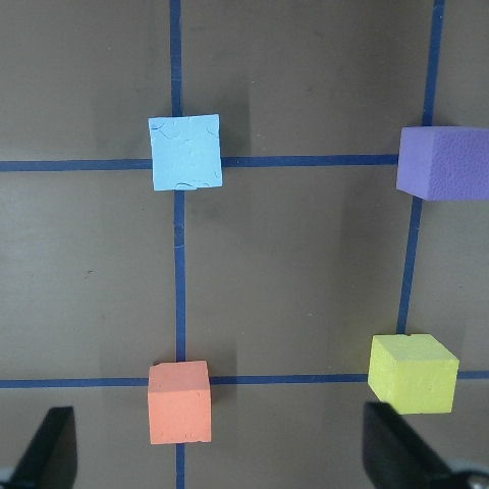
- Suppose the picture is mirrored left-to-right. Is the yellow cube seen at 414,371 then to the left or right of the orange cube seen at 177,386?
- left
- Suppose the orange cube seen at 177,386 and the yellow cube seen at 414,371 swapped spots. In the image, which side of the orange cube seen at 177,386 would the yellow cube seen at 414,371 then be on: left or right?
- left
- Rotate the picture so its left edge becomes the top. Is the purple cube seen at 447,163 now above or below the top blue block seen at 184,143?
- below
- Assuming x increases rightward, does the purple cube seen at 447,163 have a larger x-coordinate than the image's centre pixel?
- yes
